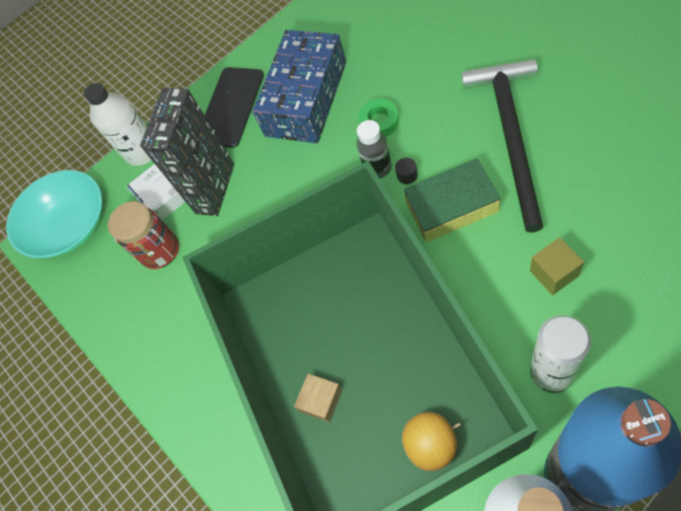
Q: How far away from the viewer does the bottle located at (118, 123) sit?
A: About 94.5 cm.
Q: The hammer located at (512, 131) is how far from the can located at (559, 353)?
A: About 37.6 cm.
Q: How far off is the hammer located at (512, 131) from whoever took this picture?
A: About 89.5 cm.
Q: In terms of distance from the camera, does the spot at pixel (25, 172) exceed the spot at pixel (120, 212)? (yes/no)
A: Yes.
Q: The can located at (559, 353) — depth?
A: About 64.0 cm.
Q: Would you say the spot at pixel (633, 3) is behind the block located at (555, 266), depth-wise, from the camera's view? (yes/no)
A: Yes.
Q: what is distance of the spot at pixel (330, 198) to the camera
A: About 82.4 cm.
